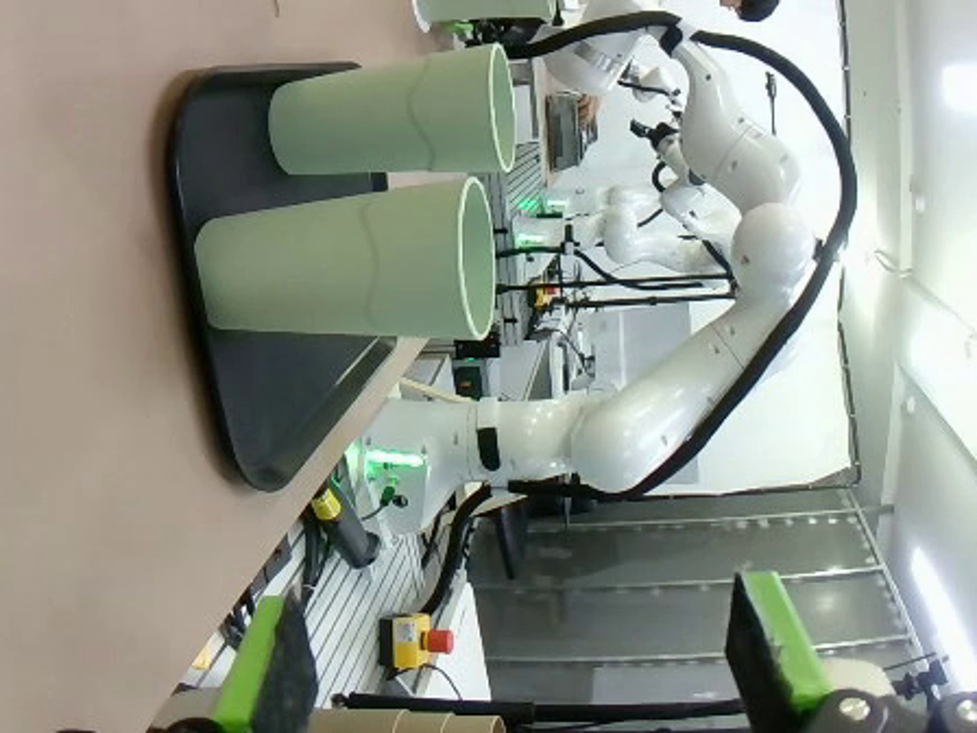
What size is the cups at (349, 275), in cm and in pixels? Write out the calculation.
Physical size ~ 16.6 cm
Endpoints: (205, 300), (493, 252)
Apparent size = sqrt((493 - 205)**2 + (300 - 252)**2) = 292 px
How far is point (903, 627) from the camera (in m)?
3.68
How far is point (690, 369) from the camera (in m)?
0.99
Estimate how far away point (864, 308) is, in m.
4.32
